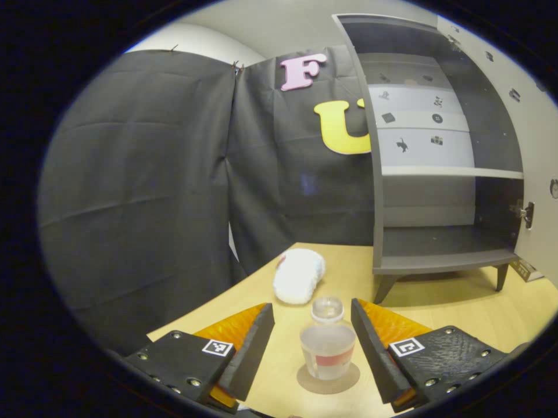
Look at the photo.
the cabinet located at x=441, y=174 camera distance (inches): 10
nearer item, pixel x=271, y=256 vs pixel x=402, y=106: pixel x=402, y=106
the cabinet located at x=441, y=174 to the white cloth located at x=298, y=275 straight line (inches): 16
deeper of pixel x=442, y=139 and pixel x=258, y=235: pixel x=258, y=235
